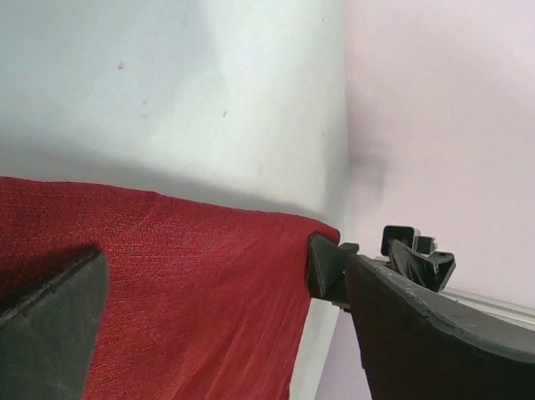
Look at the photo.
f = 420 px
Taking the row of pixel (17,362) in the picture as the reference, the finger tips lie above it.
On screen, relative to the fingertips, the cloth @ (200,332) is lower.
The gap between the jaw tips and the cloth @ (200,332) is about 0.112 m.
